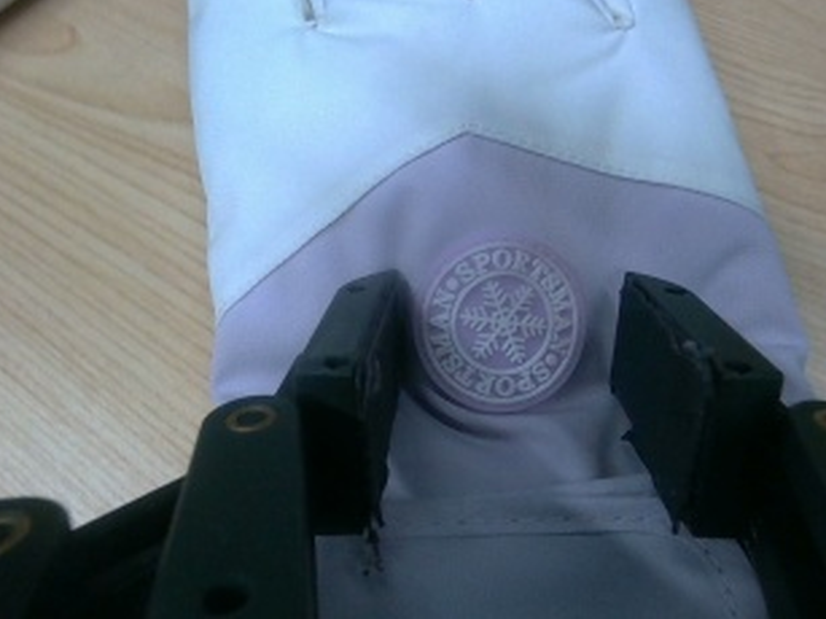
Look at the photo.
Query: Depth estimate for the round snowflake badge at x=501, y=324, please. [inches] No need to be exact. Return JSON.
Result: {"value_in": 4}
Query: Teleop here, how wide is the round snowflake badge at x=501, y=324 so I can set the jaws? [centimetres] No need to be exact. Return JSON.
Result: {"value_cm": 3}
